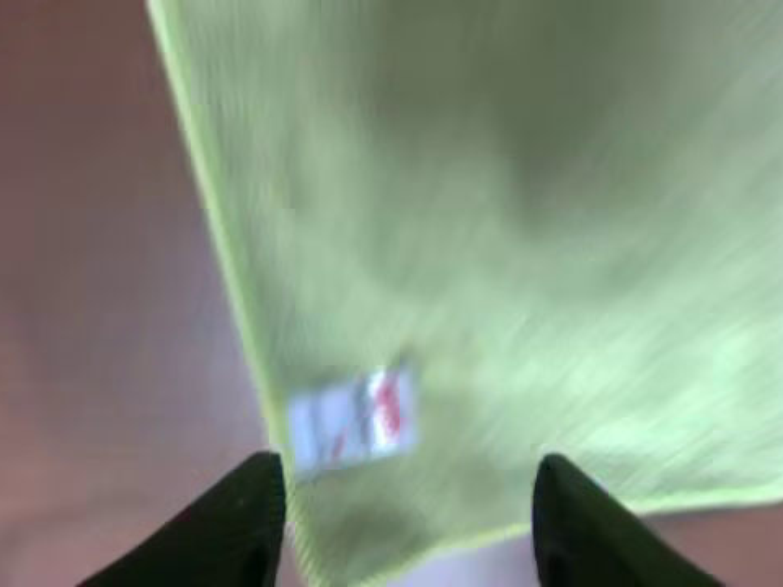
Prompt: What's the end-to-end length of the small white tag (cm)? Answer in JSON.
Response: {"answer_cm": 4.1}

Prompt: depth of the small white tag
(in cm) Answer in JSON.
Response: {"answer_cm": 15.6}

